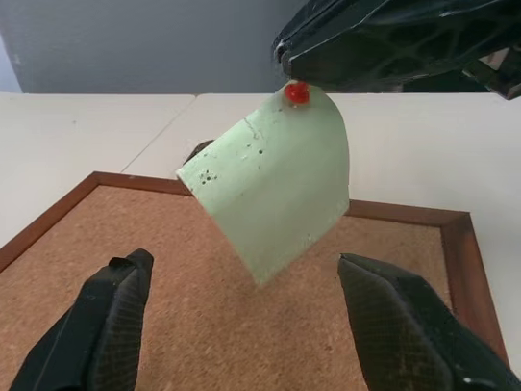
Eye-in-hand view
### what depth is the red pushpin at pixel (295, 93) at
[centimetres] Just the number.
11.4

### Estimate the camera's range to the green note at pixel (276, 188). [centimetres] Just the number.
12.0

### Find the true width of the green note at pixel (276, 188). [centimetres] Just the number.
5.2

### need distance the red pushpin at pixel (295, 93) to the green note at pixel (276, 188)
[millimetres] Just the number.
29

